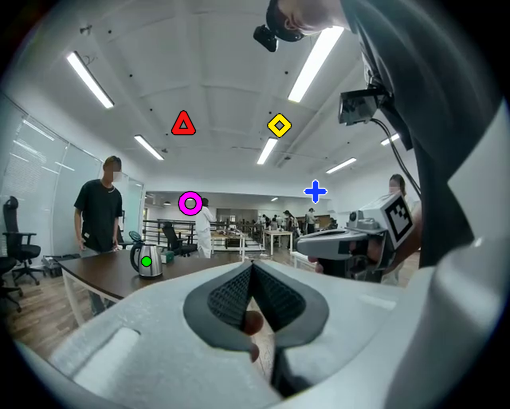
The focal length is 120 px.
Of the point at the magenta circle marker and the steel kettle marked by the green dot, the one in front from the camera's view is the steel kettle marked by the green dot.
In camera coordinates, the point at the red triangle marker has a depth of 2.86 m.
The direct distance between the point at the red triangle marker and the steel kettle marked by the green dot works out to 3.80 m.
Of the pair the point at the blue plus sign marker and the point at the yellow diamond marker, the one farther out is the point at the blue plus sign marker.
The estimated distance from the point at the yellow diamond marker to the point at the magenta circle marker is 5.24 m.
